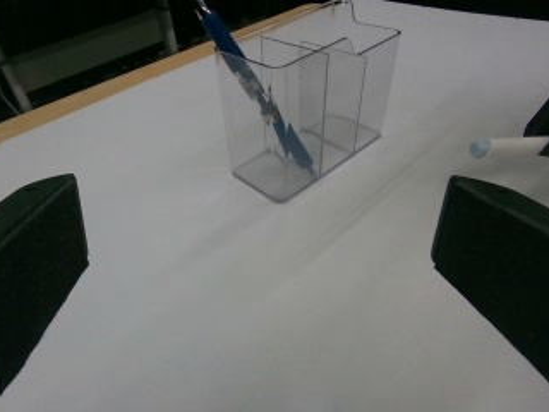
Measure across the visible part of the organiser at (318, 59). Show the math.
Real size ≈ 13.5 cm
Edges: (227, 134), (393, 64)
Size in pixels = √((393 - 227)² + (134 - 64)²) = 180 px
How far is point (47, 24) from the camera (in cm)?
183.8
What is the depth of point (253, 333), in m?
0.204
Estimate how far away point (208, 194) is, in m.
0.294
